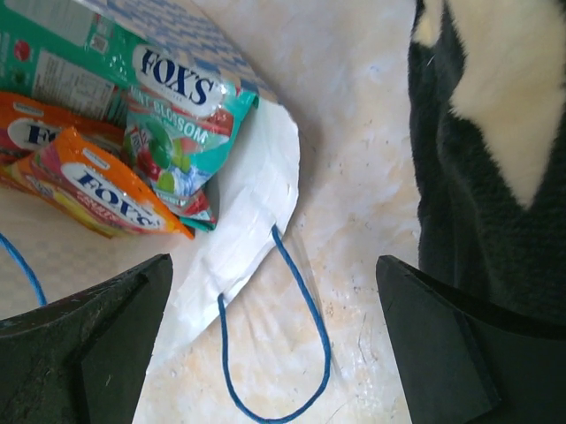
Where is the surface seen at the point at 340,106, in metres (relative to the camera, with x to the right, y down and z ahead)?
(0.039, -0.074, 0.236)

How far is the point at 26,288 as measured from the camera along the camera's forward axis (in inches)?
12.31

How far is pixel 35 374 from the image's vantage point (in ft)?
0.219

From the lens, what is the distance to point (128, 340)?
108 millimetres

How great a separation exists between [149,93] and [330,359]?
24.0 centimetres

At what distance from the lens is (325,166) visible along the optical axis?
241 mm

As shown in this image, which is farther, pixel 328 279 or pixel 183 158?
pixel 183 158

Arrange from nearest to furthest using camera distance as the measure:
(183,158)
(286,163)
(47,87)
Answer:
(286,163), (183,158), (47,87)

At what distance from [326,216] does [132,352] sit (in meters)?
0.157

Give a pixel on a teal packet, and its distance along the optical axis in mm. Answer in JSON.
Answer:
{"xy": [177, 132], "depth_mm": 264}

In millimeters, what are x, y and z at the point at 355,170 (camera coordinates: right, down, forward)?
(48, -29, 226)

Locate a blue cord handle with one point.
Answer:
[274,353]

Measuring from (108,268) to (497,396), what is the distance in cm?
38.8

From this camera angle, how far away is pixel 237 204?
0.297 m

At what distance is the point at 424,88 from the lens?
6.51 inches

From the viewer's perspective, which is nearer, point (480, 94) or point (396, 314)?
point (480, 94)

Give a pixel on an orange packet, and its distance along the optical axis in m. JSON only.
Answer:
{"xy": [93, 181], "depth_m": 0.291}

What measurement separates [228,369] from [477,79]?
28.0cm

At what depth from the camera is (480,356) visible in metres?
0.076

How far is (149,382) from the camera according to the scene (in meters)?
0.384
